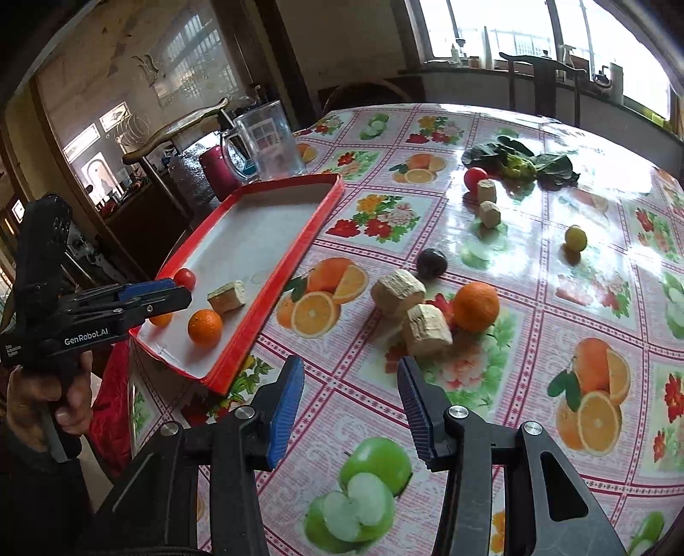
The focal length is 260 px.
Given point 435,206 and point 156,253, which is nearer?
point 435,206

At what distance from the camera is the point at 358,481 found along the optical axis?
131 mm

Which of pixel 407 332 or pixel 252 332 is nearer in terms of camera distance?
pixel 407 332

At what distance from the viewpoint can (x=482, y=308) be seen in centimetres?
15.9

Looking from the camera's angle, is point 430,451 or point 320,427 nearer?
point 430,451

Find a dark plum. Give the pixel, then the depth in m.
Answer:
(432, 263), 0.206 m

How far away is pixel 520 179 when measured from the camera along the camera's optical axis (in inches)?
10.68

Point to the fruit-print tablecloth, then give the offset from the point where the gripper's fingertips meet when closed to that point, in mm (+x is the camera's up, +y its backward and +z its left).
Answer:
(535, 342), offset (1, -27, -136)

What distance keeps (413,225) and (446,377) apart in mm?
167

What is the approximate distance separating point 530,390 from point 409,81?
1.742 meters

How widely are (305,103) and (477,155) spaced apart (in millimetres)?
1703

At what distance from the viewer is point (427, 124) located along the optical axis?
0.390 meters

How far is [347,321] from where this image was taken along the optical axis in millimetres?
211

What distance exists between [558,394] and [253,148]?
0.482m

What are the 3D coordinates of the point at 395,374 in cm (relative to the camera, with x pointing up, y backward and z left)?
(-5.5, -17.4, -3.2)

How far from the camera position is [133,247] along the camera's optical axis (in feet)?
3.017

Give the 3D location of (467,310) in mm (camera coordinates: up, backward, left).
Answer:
(-11, -164, -79)

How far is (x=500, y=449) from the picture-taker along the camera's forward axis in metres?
0.061

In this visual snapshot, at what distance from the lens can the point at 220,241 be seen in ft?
1.164
